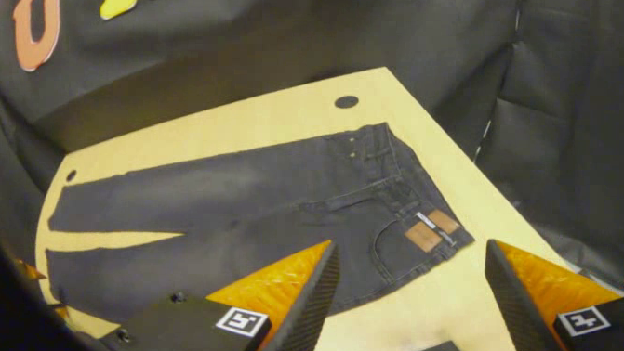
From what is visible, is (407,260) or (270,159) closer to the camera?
(407,260)

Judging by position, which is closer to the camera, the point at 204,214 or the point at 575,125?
the point at 204,214

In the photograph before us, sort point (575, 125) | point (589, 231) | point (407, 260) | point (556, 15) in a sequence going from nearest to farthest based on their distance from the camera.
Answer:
point (407, 260)
point (556, 15)
point (575, 125)
point (589, 231)

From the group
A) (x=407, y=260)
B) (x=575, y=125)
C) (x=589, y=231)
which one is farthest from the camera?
(x=589, y=231)

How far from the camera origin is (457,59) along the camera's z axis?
0.678 m

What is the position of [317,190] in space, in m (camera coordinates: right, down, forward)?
(0.008, 0.027, 0.460)

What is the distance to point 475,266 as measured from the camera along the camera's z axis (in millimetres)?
294

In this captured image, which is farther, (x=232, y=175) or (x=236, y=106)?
(x=236, y=106)

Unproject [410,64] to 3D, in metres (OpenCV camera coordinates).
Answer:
(0.254, -0.338, 0.717)

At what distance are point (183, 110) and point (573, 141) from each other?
1.123 metres

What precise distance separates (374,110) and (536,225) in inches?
34.15

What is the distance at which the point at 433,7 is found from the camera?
594mm

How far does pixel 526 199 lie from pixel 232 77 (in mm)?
1081

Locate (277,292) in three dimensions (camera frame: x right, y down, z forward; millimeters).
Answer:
(-17, 51, 109)

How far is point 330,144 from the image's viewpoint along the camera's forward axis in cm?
51.8

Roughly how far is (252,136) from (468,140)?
2.402 feet

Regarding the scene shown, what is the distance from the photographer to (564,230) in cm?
78.1

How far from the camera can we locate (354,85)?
0.690 m

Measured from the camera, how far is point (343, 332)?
0.986ft

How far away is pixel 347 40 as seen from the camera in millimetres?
669

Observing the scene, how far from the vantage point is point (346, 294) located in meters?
0.326

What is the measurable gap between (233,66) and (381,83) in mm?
376

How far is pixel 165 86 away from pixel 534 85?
104.4 centimetres
